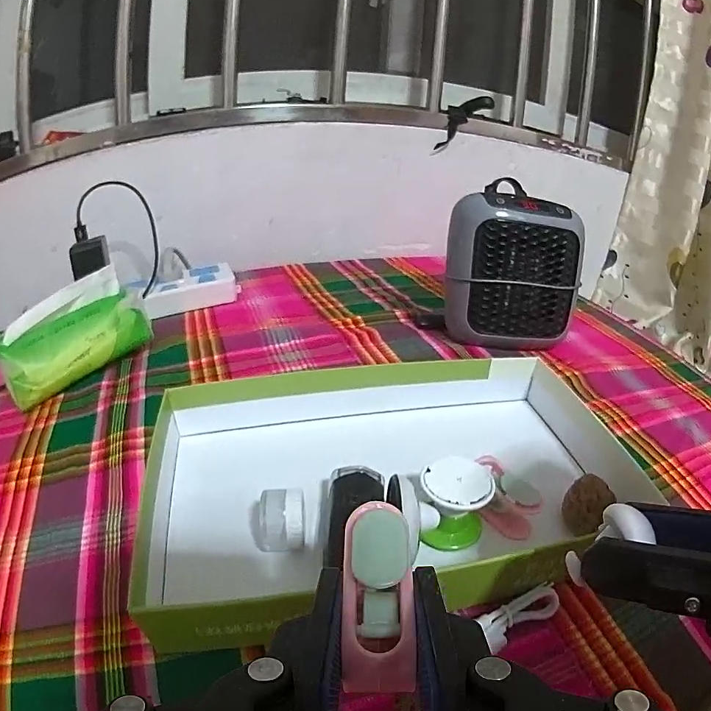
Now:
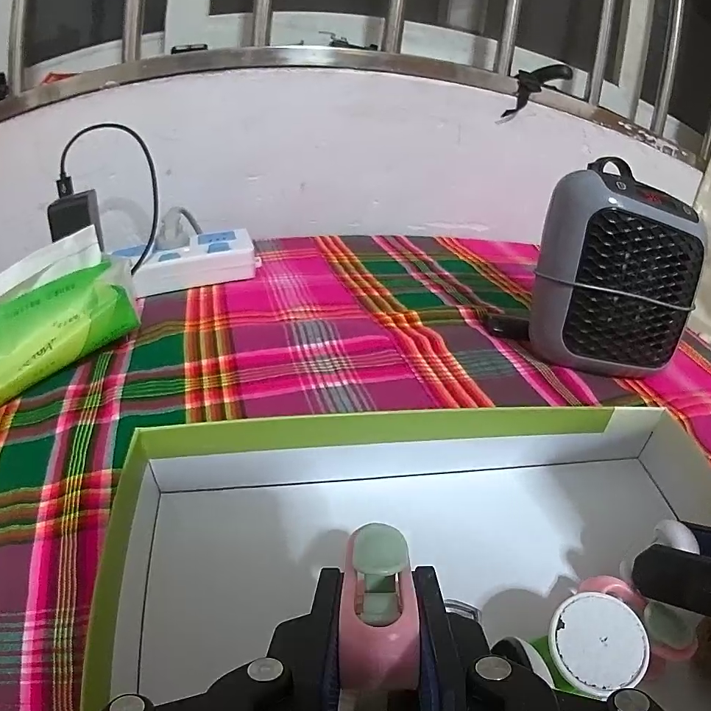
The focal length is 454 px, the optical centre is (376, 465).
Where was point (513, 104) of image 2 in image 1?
[444, 136]
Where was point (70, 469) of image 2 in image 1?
[112, 430]
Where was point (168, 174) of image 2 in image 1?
[160, 220]
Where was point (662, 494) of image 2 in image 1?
[544, 422]
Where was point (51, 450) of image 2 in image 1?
[95, 421]
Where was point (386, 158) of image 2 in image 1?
[338, 195]
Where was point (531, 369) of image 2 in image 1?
[447, 348]
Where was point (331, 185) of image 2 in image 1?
[295, 221]
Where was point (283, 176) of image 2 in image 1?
[255, 216]
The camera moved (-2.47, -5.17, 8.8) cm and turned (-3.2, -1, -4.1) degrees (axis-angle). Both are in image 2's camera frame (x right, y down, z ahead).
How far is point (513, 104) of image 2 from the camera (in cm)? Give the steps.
Same point in image 1: (444, 136)
Lens distortion: too large to triangulate
Estimated depth: about 39.0 cm
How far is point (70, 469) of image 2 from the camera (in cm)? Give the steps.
Same point in image 1: (112, 430)
Lens distortion: too large to triangulate
Estimated depth: about 17.7 cm
